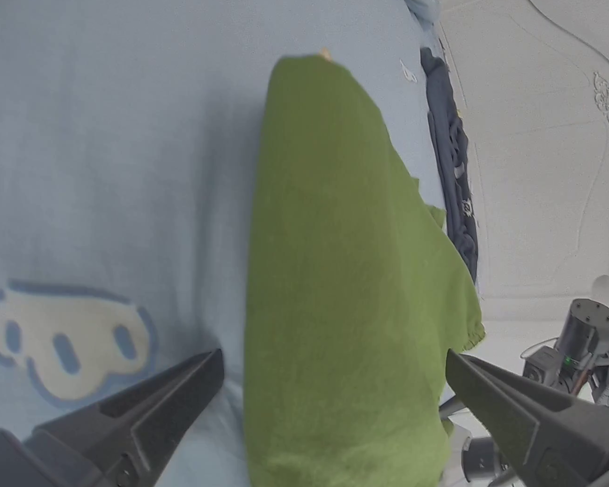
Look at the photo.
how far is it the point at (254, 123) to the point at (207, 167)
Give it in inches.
roughly 1.4 in

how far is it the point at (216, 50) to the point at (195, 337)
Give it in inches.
roughly 4.8 in

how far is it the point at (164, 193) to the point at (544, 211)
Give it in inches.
roughly 35.4 in

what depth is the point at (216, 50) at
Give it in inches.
roughly 3.6 in

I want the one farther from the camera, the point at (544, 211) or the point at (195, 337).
the point at (544, 211)

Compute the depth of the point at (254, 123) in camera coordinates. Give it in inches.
roughly 4.2 in

